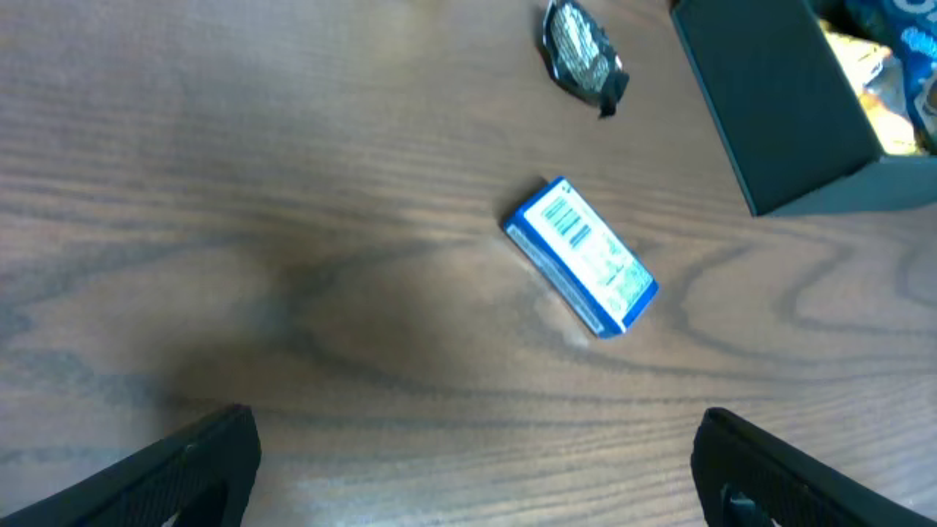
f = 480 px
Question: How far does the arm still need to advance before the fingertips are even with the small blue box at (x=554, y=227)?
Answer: 14.0 centimetres.

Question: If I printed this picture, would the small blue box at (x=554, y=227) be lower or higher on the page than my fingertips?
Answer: Higher.

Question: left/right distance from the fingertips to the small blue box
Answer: 3.9 centimetres to the right.

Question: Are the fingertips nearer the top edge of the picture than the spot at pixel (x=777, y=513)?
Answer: Yes.

